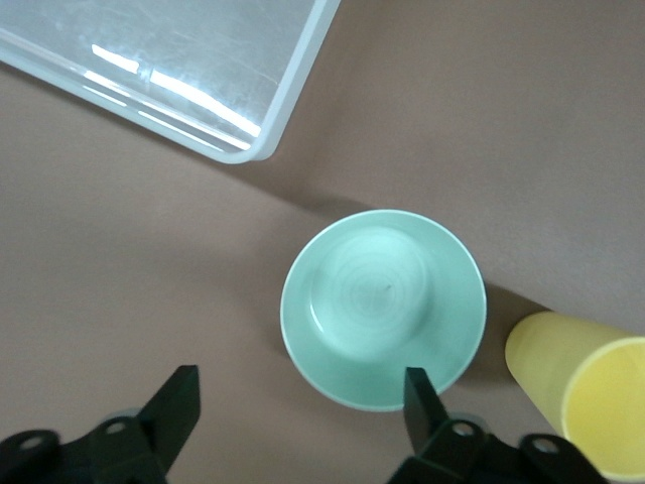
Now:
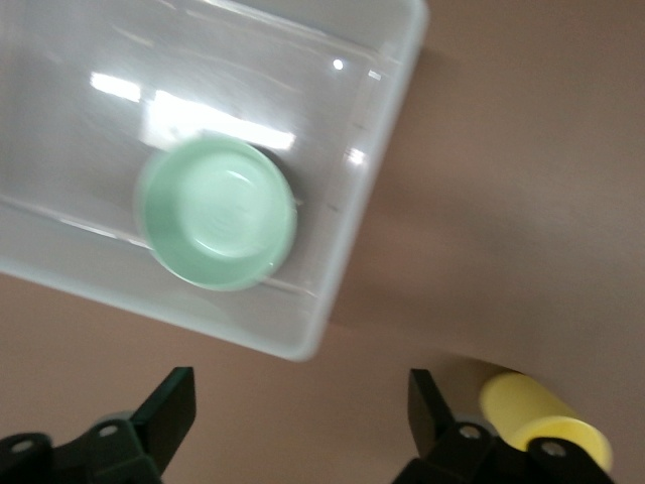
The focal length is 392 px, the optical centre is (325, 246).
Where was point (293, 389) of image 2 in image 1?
[241, 306]
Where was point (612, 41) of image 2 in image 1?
out of view
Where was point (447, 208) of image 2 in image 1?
[478, 64]
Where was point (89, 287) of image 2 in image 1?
out of view
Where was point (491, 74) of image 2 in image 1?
out of view
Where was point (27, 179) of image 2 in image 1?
out of view
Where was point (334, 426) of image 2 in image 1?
[292, 368]
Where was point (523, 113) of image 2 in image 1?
out of view
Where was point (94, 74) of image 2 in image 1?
out of view
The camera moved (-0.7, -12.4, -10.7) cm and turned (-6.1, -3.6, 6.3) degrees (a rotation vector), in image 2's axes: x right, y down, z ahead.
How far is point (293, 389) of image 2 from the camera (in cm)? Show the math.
Match in image 1: (241, 306)
Lens distortion: small
With the camera's turn undone = (241, 306) rotated by (6.1, 3.6, -6.3) degrees = (272, 271)
Disparity in y = 271 - 389 = -118 px
Pixels from centre = 271 - 246 = 25 px
Depth = (focal length × move down - pixels from centre × move ahead) / disparity = (392 × (-12.4) - 25 × (-10.7)) / (-118) = (-4860.8 - (-267.5)) / (-118) = -4593.3 / (-118) = 38.9 cm
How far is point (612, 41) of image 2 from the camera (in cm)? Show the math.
Match in image 1: out of view, so can't triangulate
Estimated depth ≈ 31.0 cm
